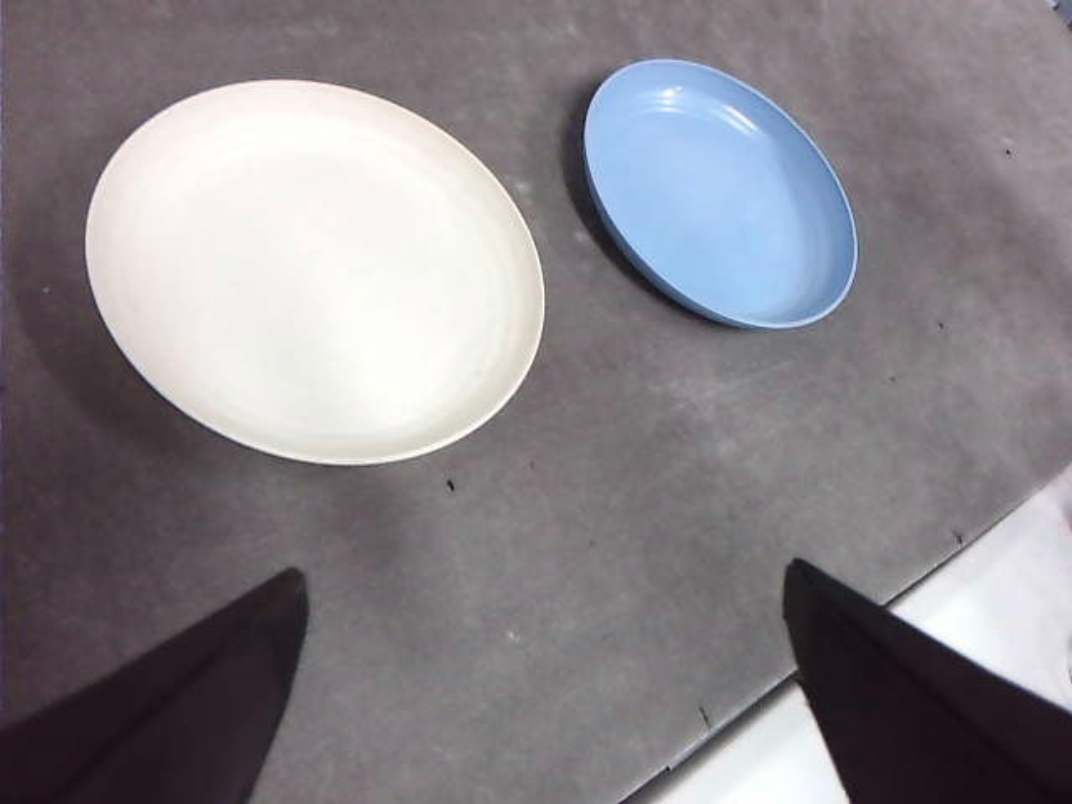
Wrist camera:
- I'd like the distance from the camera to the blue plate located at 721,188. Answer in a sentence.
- The estimated depth of the blue plate located at 721,188 from the camera is 50.7 cm.
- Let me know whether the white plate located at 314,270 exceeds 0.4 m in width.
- nope
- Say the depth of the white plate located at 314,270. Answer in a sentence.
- The white plate located at 314,270 is at a depth of 36.5 cm.
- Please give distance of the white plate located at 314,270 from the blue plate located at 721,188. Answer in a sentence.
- Between the white plate located at 314,270 and the blue plate located at 721,188, the distance is 27.9 cm.
